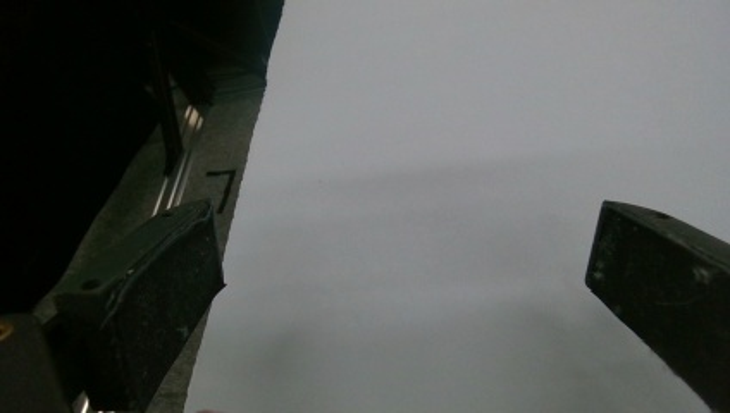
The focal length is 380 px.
> I'm trying to figure out how much farther back the spot at x=231, y=123 is than the spot at x=519, y=288. Any idea in centimetres? Number only.
118.1
> Depth to the spot at x=711, y=197, please. Report lengths in centimetres. Number only.
13.5
> Camera distance of the spot at x=278, y=209 in centimetres? Number only.
17.3
> How far does the camera sit from the spot at x=463, y=257 in centimetres? Number only.
14.2
